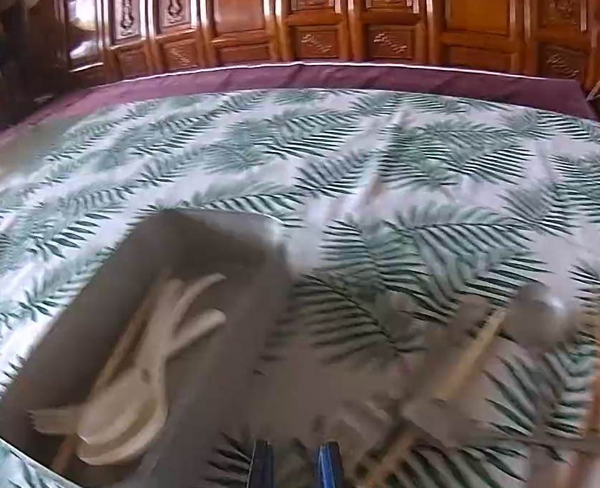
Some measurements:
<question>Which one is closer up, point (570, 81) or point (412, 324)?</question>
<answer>Point (412, 324)</answer>
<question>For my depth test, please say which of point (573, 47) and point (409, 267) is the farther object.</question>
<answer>Point (573, 47)</answer>
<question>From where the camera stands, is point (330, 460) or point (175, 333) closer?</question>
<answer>Point (330, 460)</answer>
